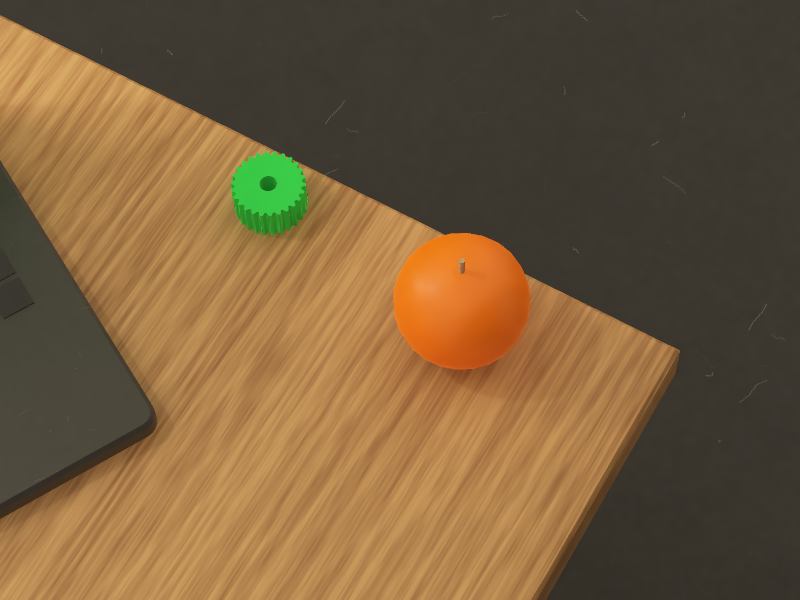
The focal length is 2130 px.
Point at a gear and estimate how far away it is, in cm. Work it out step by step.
Location: (269, 193)
Edge pixels: (262, 155), (277, 231)
Size in the image = sqrt((277 - 262)^2 + (231 - 155)^2) = 77 px
Actual size: about 3.7 cm
Depth = focal length * actual size / size in the image = 2130 * 3.7 / 77 = 102.4 cm
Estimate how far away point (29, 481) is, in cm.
95.8
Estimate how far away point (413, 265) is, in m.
0.961
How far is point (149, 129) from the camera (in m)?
1.055
